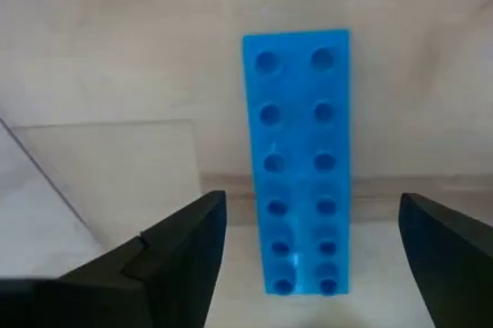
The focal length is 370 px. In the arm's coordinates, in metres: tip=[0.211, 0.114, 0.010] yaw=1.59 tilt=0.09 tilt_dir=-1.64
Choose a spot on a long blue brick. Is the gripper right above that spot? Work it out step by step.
Long blue brick: pixel (297, 159)
Where the gripper would land: (316, 186)
Error right in the image ≈ -0.006 m
Error up in the image ≈ 0.009 m
Image right, in the arm's axes = (cos(yaw), sin(yaw)) = (cos(1.59), sin(1.59)) = (-0.019, 1.000)
Image up, in the arm's axes = (-sin(yaw), cos(yaw)) = (-1.000, -0.019)
Move = error right × image right + error up × image up = -0.006 × (-0.019, 1.000) + 0.009 × (-1.000, -0.019) = (-0.009, -0.006) m
New position = tip + move = (0.211, 0.114) + (-0.009, -0.006) = (0.202, 0.108) m
Length of the move = √((-0.009)² + (-0.006)²) = 0.011 m
Lined up (within 0.02 m)? 0.011 < 0.02, so yes
